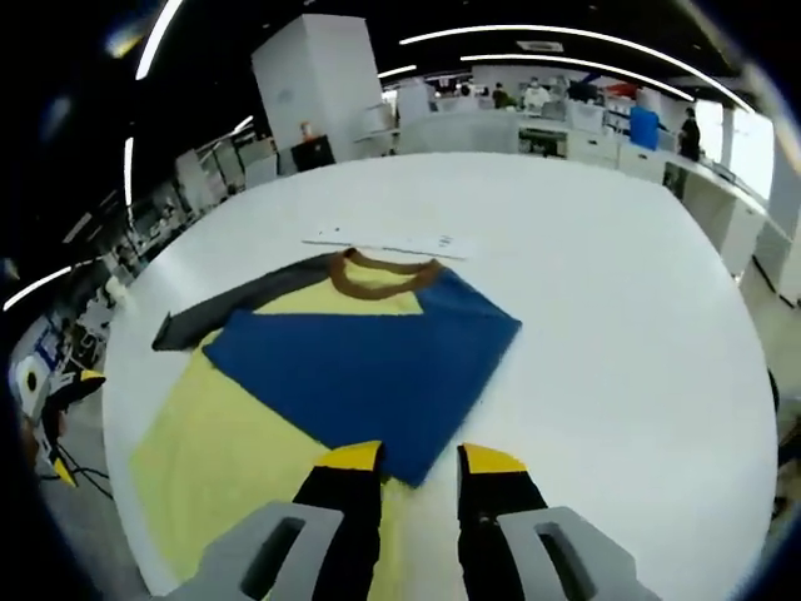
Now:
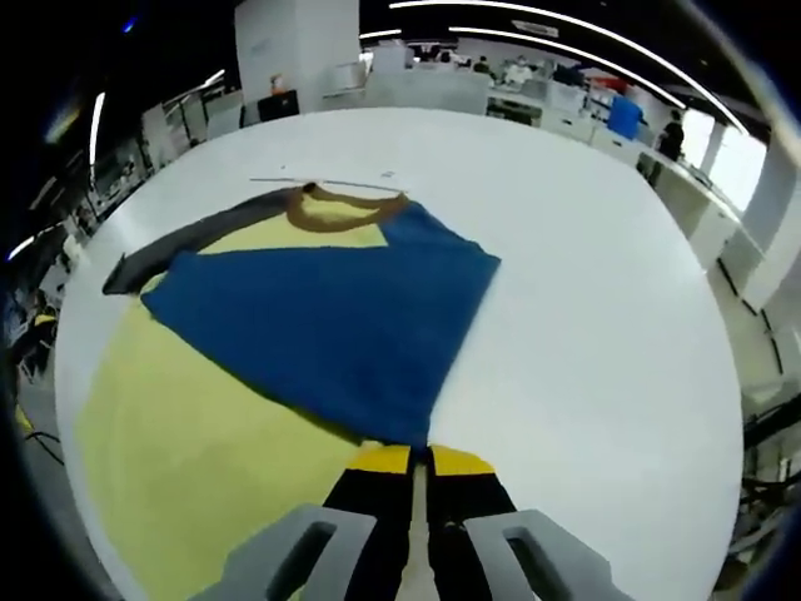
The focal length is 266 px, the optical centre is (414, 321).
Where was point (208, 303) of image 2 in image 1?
[274, 374]
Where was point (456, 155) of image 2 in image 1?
[495, 207]
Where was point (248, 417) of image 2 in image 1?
hidden
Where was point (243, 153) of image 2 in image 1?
[282, 204]
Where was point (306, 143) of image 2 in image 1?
[345, 196]
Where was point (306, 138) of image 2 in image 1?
[344, 190]
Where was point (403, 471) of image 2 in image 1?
on the gripper
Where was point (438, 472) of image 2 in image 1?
on the gripper
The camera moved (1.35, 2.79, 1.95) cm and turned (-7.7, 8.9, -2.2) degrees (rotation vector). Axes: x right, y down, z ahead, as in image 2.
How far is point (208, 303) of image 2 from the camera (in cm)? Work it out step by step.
In image 1: (274, 374)
Lens distortion: too large to triangulate
Depth by eye ≈ 16.5 cm
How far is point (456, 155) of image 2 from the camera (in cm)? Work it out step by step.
In image 1: (495, 207)
Lens distortion: too large to triangulate
Depth by eye ≈ 34.6 cm
